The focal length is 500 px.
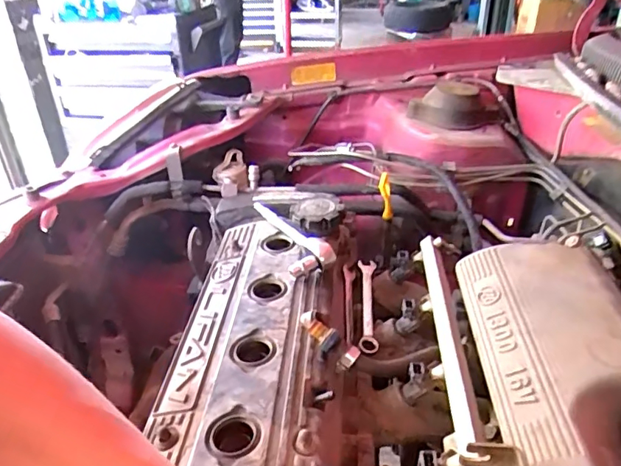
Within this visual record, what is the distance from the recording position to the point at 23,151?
91.93 inches

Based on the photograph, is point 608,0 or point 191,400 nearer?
point 191,400

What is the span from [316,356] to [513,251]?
215 mm

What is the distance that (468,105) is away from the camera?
733mm

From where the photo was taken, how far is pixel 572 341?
1.273 feet

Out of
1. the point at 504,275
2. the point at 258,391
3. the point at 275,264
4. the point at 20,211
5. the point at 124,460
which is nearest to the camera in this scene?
the point at 124,460

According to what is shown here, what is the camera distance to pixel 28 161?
2349 millimetres

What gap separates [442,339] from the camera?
469mm

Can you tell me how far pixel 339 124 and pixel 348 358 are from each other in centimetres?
52.8

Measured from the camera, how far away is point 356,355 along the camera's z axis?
442mm

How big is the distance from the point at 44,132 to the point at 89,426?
238.3cm

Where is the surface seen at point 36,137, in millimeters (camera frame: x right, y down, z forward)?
(-1275, -444, 2304)

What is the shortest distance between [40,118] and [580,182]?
2.298m

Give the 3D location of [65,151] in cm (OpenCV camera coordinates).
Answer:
(-115.1, -38.2, 232.8)

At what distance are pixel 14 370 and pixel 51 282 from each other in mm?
463

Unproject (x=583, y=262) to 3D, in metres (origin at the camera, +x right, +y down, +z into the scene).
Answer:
(0.248, 0.027, 0.465)

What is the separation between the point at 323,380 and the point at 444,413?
12.0cm

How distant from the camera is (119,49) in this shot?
2044mm

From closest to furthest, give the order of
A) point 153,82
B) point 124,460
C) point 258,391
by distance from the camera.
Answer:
point 124,460 → point 258,391 → point 153,82

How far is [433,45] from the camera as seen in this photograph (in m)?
0.830

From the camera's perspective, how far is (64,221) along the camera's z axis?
29.51 inches

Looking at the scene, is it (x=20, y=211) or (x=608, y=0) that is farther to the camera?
(x=608, y=0)

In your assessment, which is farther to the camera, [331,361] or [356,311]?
[356,311]
